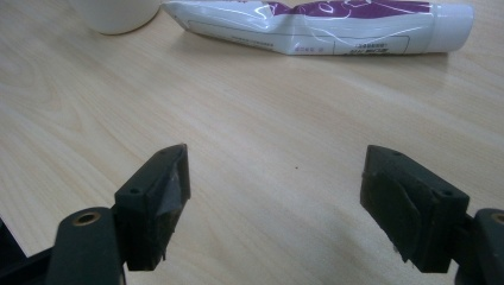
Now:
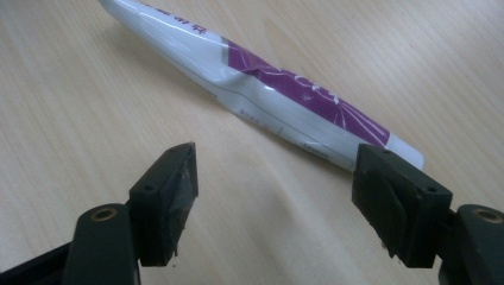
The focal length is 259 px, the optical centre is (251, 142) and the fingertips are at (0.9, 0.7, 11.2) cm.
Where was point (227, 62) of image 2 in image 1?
[271, 12]
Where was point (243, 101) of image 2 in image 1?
[295, 39]
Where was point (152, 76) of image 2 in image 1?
[217, 57]
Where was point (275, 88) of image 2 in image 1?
[316, 14]
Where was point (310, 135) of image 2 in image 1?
[360, 36]
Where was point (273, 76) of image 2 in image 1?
[310, 5]
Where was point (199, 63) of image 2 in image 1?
[249, 22]
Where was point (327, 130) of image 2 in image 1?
[371, 25]
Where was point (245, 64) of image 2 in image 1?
[286, 7]
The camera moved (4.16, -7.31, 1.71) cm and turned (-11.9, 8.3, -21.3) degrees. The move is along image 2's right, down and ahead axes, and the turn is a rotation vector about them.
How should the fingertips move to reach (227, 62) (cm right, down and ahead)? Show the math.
In image 1: (271, 12)
Lens distortion: small
Without the rotation = (271, 12) rotated by (11.9, -8.3, 21.3) degrees = (296, -48)
Shift in y = -48 - 62 = -110 px
Pixels from centre = -48 - 142 = -190 px
Depth = (focal length * move down - pixels from centre * move ahead) / shift = (259 * (-7.31) - (-190) * 1.71) / (-110) = (-1893.29 - (-324.9)) / (-110) = -1568.39 / (-110) = 14.3 cm
Right of the camera = (x - centre x) * depth / focal length = (227 - 251) * 14.3 / 259 = -1.3 cm
Down from the camera = (y - centre y) * depth / focal length = (62 - 142) * 14.3 / 259 = -4.4 cm
From the fingertips = (right, down, depth) - fingertips = (-1.3, -4.4, 14.3) - (0.9, 0.7, 11.2) = (-2.2, -5.1, 3.1) cm
Between the fingers? no
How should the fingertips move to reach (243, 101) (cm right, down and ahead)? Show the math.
In image 1: (295, 39)
Lens distortion: small
Without the rotation = (295, 39) rotated by (11.9, -8.3, 21.3) degrees = (308, -6)
Shift in y = -6 - 101 = -107 px
Pixels from centre = -6 - 142 = -148 px
Depth = (focal length * move down - pixels from centre * move ahead) / shift = (259 * (-7.31) - (-148) * 1.71) / (-107) = (-1893.29 - (-253.08)) / (-107) = -1640.21 / (-107) = 15.3 cm
Right of the camera = (x - centre x) * depth / focal length = (243 - 251) * 15.3 / 259 = -0.5 cm
Down from the camera = (y - centre y) * depth / focal length = (101 - 142) * 15.3 / 259 = -2.4 cm
From the fingertips = (right, down, depth) - fingertips = (-0.5, -2.4, 15.3) - (0.9, 0.7, 11.2) = (-1.4, -3.1, 4.1) cm
Between the fingers? no
